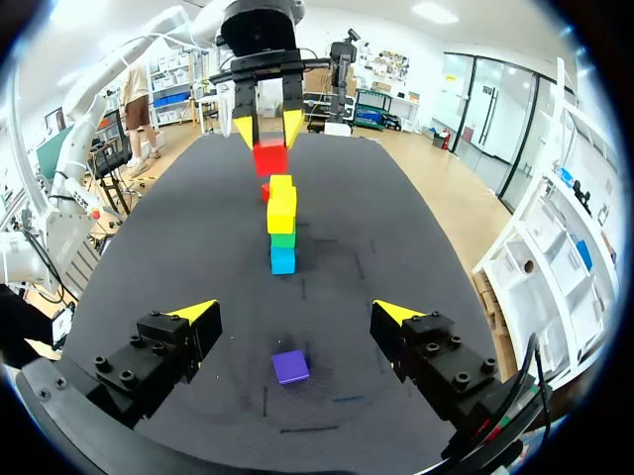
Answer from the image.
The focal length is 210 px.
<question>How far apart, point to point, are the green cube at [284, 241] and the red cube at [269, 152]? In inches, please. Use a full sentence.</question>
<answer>Taking depth into account, the green cube at [284, 241] and the red cube at [269, 152] are 4.4 in apart.</answer>
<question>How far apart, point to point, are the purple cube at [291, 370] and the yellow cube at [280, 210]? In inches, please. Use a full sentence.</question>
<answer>Taking depth into account, the purple cube at [291, 370] and the yellow cube at [280, 210] are 6.8 in apart.</answer>
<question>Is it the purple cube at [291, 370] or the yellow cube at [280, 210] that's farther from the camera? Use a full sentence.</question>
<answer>Comparing the purple cube at [291, 370] with the yellow cube at [280, 210], the object at greater depth is the yellow cube.</answer>
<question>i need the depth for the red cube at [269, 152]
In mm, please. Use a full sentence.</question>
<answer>From where the picture was taken, the red cube at [269, 152] is about 187 mm away.</answer>
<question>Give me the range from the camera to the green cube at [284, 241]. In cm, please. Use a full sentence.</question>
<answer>The green cube at [284, 241] appears at a camera distance of 25.8 cm.</answer>
